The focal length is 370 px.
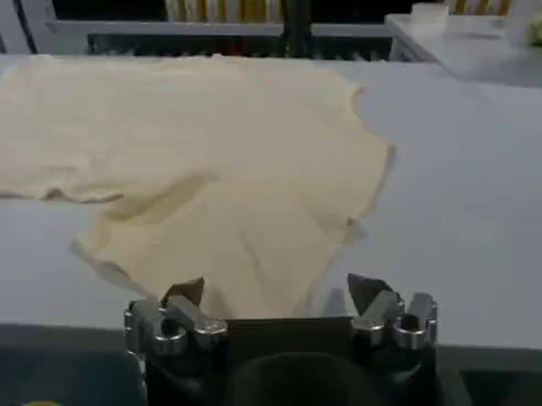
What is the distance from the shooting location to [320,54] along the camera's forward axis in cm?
152.3

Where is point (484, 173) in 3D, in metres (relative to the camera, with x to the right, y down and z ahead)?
(0.209, -0.029, 0.358)

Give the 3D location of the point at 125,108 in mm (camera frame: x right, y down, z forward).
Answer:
(-193, -124, 483)

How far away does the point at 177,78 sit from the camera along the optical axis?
58.5 centimetres

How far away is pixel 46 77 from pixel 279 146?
1.432 feet

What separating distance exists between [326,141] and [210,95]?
206 millimetres

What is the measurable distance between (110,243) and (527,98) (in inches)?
23.15

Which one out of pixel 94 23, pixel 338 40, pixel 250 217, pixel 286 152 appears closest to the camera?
pixel 250 217

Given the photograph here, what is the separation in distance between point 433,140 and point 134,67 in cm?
50.2

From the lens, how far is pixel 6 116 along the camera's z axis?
458 millimetres

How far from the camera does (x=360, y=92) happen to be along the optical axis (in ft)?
1.797

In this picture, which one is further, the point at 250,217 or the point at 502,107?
the point at 502,107

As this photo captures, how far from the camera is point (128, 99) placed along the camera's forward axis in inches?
20.08

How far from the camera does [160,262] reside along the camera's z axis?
0.254m

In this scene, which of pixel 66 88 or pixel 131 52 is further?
pixel 131 52

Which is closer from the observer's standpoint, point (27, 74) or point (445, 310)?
point (445, 310)

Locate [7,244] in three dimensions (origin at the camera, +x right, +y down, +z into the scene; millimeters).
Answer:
(-197, 31, 269)

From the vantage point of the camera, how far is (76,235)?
278 mm

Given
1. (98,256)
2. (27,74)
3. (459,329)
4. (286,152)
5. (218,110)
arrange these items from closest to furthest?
(459,329)
(98,256)
(286,152)
(218,110)
(27,74)

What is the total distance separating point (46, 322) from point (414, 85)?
1.867 ft

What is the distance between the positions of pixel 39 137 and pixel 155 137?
13.3 centimetres

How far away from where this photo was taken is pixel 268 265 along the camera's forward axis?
254mm

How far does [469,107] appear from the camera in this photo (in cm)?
50.2
